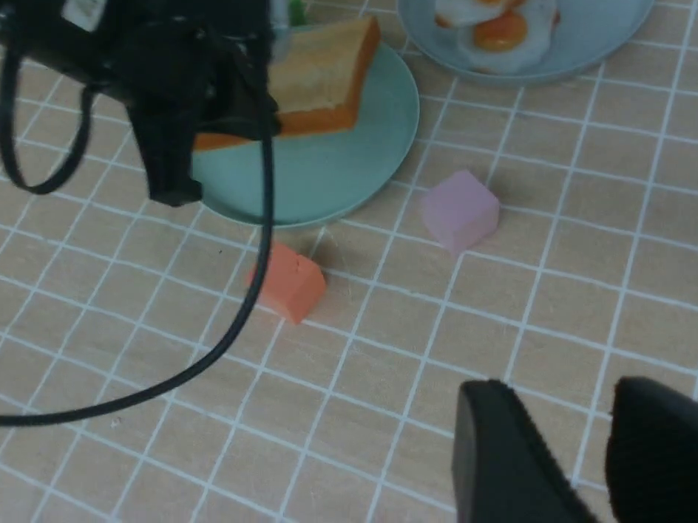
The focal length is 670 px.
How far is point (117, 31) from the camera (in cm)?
30.8
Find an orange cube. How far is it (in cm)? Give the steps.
Position in the image: (287, 281)
Edge pixels: (273, 310), (304, 256)
Span in pixels = √((304 − 273)² + (310 − 256)²) = 62 px
Actual span ≈ 4.0 cm
Depth = focal length × actual span ÷ span in pixels = 670 × 4.0 ÷ 62 = 43.2 cm
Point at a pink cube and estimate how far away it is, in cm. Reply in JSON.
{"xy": [459, 208], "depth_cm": 41.5}
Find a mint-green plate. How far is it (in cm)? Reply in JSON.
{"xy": [336, 169], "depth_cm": 48.9}
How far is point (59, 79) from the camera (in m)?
0.607
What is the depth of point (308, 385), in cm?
42.1
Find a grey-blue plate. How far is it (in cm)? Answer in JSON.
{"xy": [600, 36], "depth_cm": 48.6}
